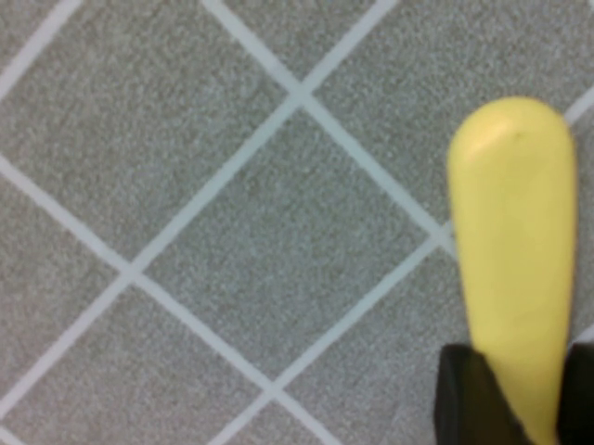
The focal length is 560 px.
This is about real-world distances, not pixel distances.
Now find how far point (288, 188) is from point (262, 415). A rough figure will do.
2 inches.
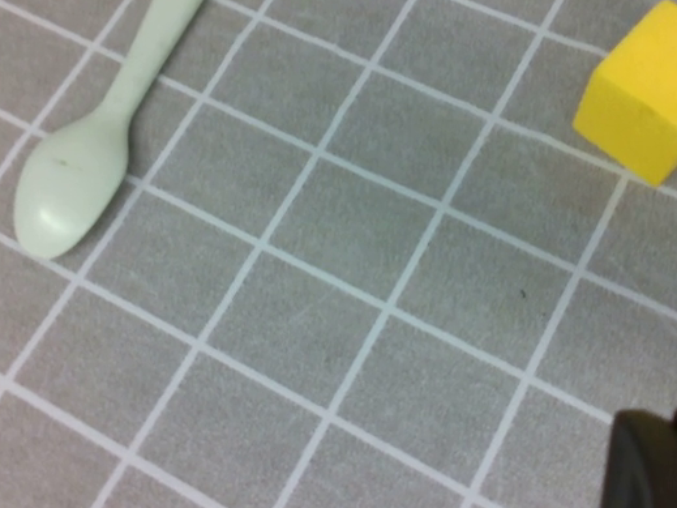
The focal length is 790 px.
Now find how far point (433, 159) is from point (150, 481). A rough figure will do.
5 inches.
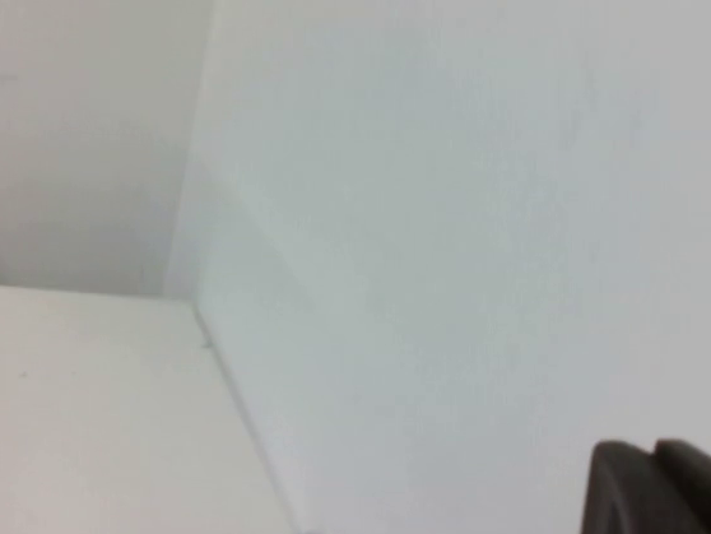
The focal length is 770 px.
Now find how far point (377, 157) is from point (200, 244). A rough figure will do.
20 inches.
